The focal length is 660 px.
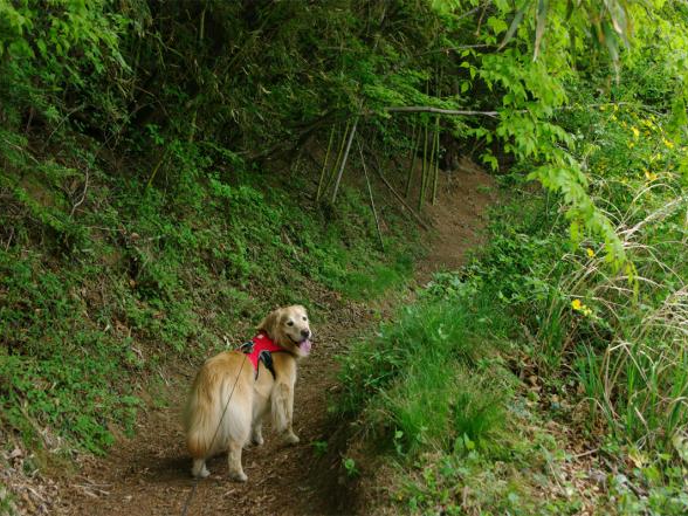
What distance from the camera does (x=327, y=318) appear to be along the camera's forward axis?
873 cm

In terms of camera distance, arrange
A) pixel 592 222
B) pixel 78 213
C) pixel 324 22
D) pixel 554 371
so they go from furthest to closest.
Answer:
pixel 324 22, pixel 78 213, pixel 554 371, pixel 592 222

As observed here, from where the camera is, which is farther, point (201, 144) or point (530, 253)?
point (201, 144)

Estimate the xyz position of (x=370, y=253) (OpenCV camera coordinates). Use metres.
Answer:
(0.46, -0.08, 11.48)

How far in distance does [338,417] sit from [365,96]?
205 inches

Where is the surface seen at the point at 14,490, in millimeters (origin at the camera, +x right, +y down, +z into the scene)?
(-1968, 1392, 3999)

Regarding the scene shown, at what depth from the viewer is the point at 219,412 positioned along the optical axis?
4.48 m

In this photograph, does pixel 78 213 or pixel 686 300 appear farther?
pixel 78 213

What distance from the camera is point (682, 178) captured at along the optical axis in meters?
6.87

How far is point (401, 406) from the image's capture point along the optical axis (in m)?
4.31

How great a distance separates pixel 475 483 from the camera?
3824 mm

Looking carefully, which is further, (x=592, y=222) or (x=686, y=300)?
(x=686, y=300)

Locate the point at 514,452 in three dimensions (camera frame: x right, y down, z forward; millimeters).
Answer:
(1087, 1240, 4193)

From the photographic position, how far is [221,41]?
8.31 metres

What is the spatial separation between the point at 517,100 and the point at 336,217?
21.0 ft

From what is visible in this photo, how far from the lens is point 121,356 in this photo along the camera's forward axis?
6.00 m

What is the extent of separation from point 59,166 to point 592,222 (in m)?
5.04

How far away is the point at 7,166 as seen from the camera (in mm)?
6121

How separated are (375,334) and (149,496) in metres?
2.54

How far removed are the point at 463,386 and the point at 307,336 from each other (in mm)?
1322

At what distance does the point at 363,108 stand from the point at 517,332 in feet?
15.0

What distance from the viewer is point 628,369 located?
4998 mm

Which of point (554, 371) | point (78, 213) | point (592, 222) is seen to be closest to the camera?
point (592, 222)
